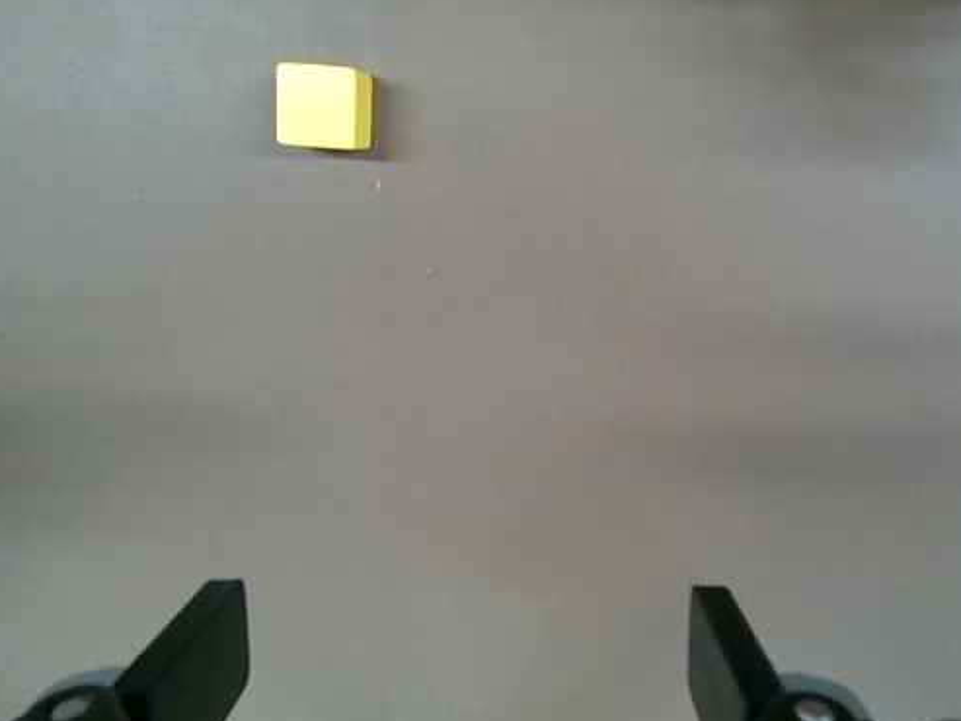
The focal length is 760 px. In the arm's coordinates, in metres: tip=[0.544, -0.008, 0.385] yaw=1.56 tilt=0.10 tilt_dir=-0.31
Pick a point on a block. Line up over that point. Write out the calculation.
Block: at (322, 98)
Where the gripper would land: (520, 301)
Offset right in the image ≈ -0.117 m
Offset up in the image ≈ 0.137 m
Image right, in the arm's axes = (cos(yaw), sin(yaw)) = (cos(1.56), sin(1.56)) = (0.011, 1.000)
Image up, in the arm's axes = (-sin(yaw), cos(yaw)) = (-1.000, 0.011)
Move = offset right * image right + offset up * image up = -0.117 * (0.011, 1.000) + 0.137 * (-1.000, 0.011) = (-0.138, -0.115) m
Goal = tip + move = (0.544, -0.008) + (-0.138, -0.115) = (0.406, -0.123) m
Length of the move = sqrt((-0.138)^2 + (-0.115)^2) = 0.180 m
Lined up already (within 0.02 m)? 0.180 >= 0.02, so no
